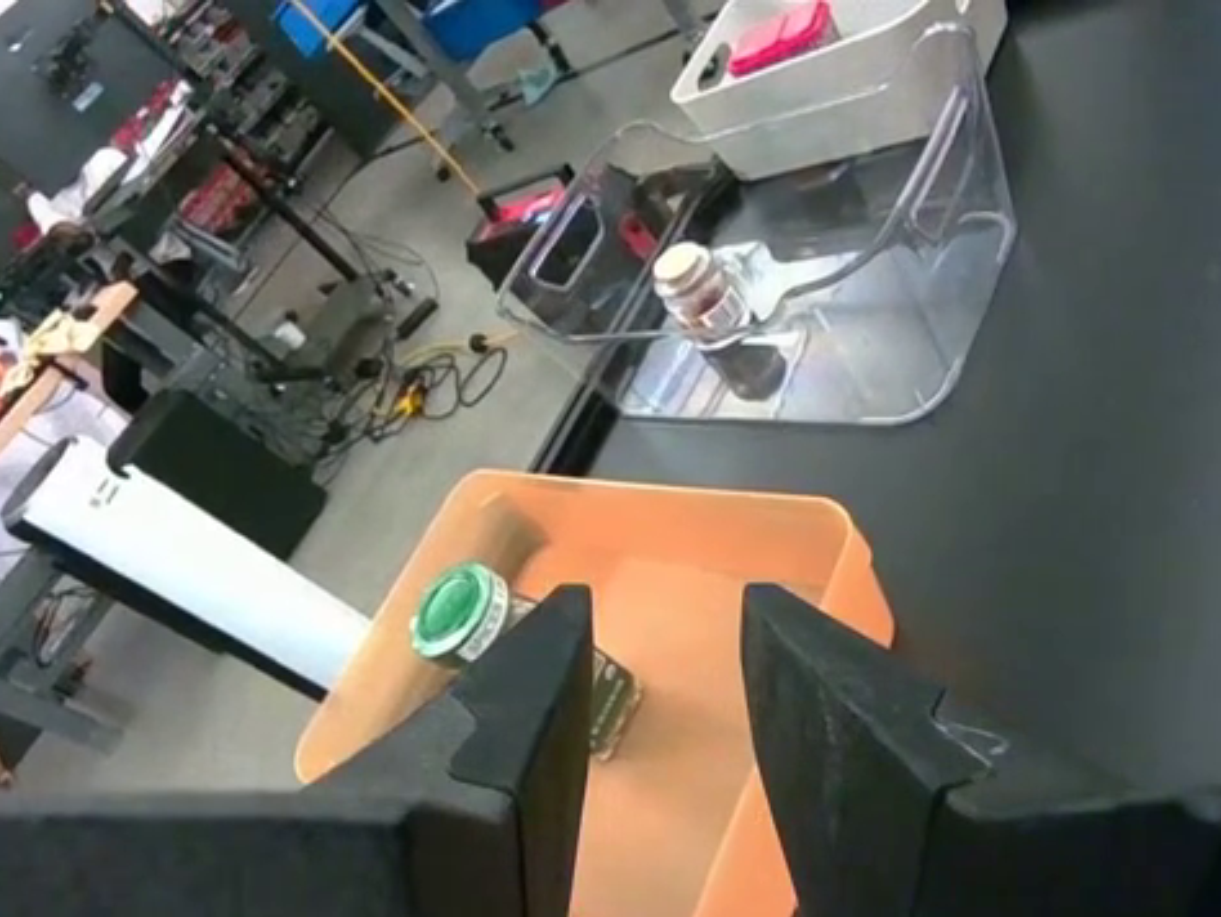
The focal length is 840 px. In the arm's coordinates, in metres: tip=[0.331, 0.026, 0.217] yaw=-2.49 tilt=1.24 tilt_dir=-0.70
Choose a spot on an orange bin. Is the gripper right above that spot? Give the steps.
Orange bin: at (794, 557)
Where the gripper would land: below the picture
Offset right in the picture ≈ -0.035 m
Offset up in the picture ≈ 0.170 m
Picture right, in the arm's axes = (cos(yaw), sin(yaw)) = (cos(-2.49), sin(-2.49)) = (-0.795, -0.606)
Picture up, in the arm's axes = (-sin(yaw), cos(yaw)) = (0.606, -0.795)
Move = offset right × picture right + offset up × picture up = -0.035 × (-0.795, -0.606) + 0.170 × (0.606, -0.795) = (0.131, -0.114) m
Goal = tip + move = (0.331, 0.026) + (0.131, -0.114) = (0.462, -0.088) m
Length of the move = √(0.131² + (-0.114)²) = 0.174 m
Lined up (within 0.02 m)? 0.174 ≥ 0.02, so no
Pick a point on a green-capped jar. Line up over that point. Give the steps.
Green-capped jar: at (457, 614)
Where the gripper would land: below the picture
Offset right in the picture ≈ -0.155 m
Offset up in the picture ≈ 0.142 m
Picture right, in the arm's axes = (cos(yaw), sin(yaw)) = (cos(-2.49), sin(-2.49)) = (-0.795, -0.606)
Picture up, in the arm's axes = (-sin(yaw), cos(yaw)) = (0.606, -0.795)
Move = offset right × picture right + offset up × picture up = -0.155 × (-0.795, -0.606) + 0.142 × (0.606, -0.795) = (0.209, -0.019) m
Goal = tip + move = (0.331, 0.026) + (0.209, -0.019) = (0.540, 0.007) m
Length of the move = √(0.209² + (-0.019)²) = 0.210 m
Lined up before moving (within 0.02 m)? 0.210 ≥ 0.02, so no
